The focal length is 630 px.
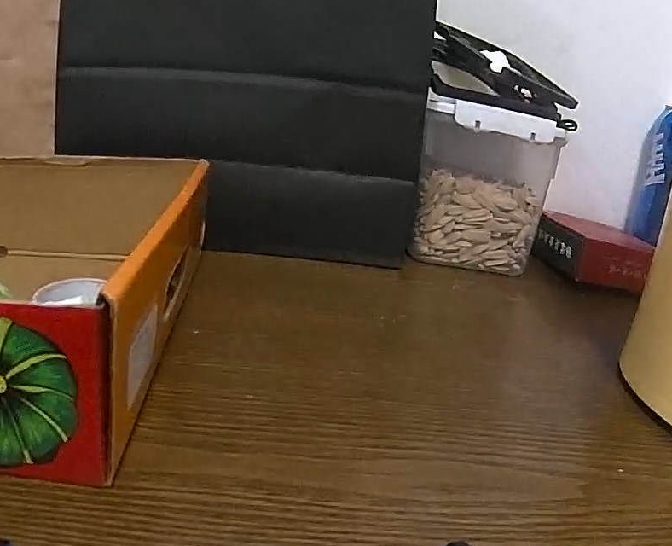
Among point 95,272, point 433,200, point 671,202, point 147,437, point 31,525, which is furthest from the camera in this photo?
point 433,200

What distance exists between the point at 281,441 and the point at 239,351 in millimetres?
74

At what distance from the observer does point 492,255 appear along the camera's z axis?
0.48m

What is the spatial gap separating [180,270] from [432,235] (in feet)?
0.73

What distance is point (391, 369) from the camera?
1.021 feet

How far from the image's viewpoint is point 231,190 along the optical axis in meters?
0.43

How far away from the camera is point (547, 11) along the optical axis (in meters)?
0.52

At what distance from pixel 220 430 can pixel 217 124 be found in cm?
24.4

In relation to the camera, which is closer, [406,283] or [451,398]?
[451,398]

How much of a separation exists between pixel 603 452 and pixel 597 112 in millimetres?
387

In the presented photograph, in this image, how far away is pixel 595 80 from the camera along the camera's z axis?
542 millimetres

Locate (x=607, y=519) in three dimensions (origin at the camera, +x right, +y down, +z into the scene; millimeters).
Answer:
(113, 92, 225)

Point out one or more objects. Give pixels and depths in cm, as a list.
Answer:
- seed container (481, 191): 45.8 cm
- can (656, 174): 53.7 cm

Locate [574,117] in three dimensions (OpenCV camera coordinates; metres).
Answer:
(0.224, -0.151, 0.553)

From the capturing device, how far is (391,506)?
21.5 centimetres

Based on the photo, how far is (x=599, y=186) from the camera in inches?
22.80

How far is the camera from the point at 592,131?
0.56m

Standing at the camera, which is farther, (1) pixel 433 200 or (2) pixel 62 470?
(1) pixel 433 200
